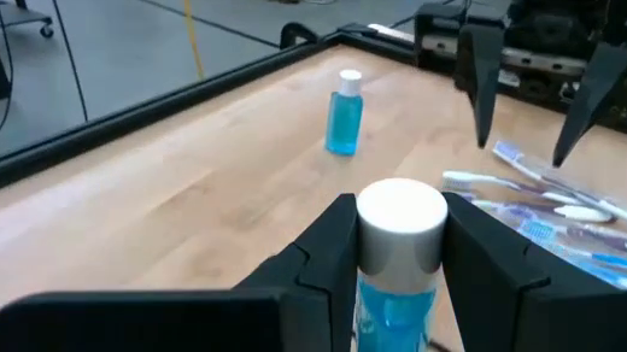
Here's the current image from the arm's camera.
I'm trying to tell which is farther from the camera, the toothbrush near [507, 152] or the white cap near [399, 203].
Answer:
toothbrush
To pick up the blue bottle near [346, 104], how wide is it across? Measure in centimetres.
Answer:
3.4
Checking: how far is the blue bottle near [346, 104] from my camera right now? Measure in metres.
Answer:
0.395
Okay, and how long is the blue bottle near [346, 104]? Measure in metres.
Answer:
0.091
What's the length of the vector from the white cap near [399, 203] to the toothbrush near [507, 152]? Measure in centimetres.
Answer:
40.7
